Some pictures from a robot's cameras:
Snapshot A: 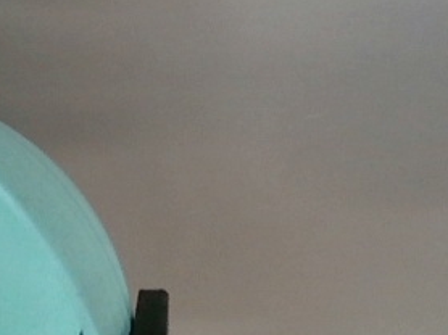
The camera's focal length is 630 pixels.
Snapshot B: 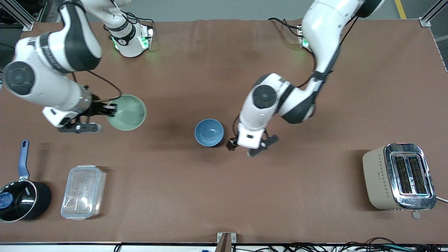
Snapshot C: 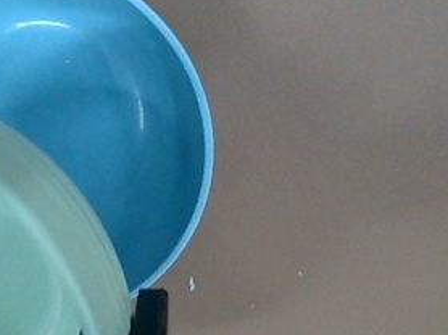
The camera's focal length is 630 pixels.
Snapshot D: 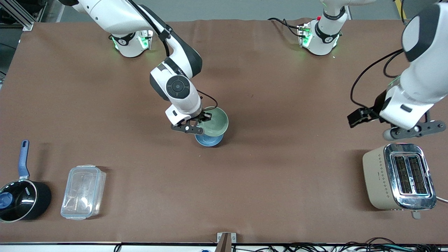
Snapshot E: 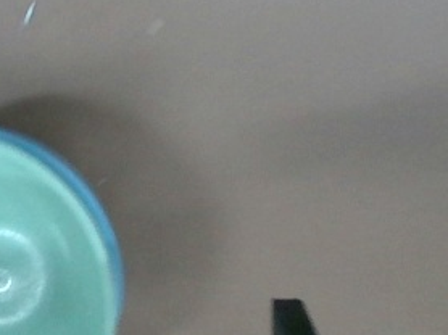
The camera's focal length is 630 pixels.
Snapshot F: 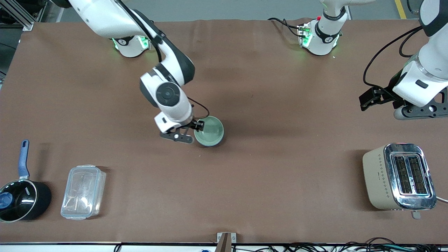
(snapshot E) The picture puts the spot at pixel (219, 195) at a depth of 0.30 meters.
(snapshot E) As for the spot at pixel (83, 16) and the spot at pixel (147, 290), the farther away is the spot at pixel (147, 290).
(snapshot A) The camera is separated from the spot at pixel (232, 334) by 0.50 meters.
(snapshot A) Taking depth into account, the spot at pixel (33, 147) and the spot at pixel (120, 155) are 0.30 meters apart.
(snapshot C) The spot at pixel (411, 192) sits 0.27 meters from the camera.
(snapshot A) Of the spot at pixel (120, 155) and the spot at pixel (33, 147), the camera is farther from the spot at pixel (120, 155).
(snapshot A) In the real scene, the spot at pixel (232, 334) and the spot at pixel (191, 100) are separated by 0.19 meters, point to point.
